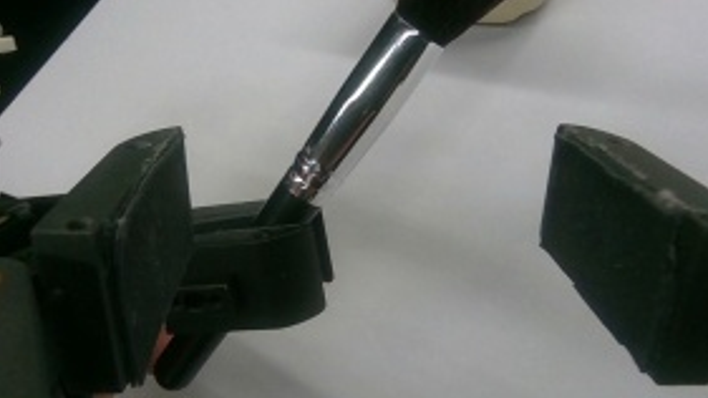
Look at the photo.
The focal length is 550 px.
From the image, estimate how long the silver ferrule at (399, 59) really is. 4.7cm.
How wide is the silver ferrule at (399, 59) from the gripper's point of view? 1.3cm.
